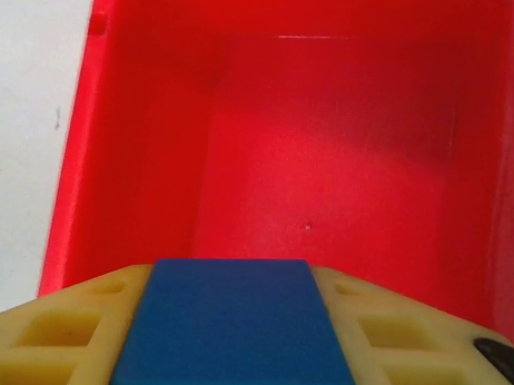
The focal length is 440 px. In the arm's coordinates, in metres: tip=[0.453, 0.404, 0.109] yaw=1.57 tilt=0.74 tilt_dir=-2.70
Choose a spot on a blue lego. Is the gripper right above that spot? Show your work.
Blue lego: at (231, 327)
Going straight down, the gripper lands at: (230, 288)
Error right in the picture ≈ 0.010 m
Error up in the picture ≈ -0.002 m
Picture right, in the arm's axes = (cos(yaw), sin(yaw)) = (cos(1.57), sin(1.57)) = (0.001, 1.000)
Picture up, in the arm's axes = (-sin(yaw), cos(yaw)) = (-1.000, 0.001)
Move = error right * picture right + error up * picture up = 0.010 * (0.001, 1.000) + (-0.002) * (-1.000, 0.001) = (0.002, 0.010) m
Goal = tip + move = (0.453, 0.404) + (0.002, 0.010) = (0.455, 0.414) m
Distance to move = sqrt(0.002^2 + 0.010^2) = 0.010 m
Lined up (within 0.02 m)? 0.010 < 0.02, so yes
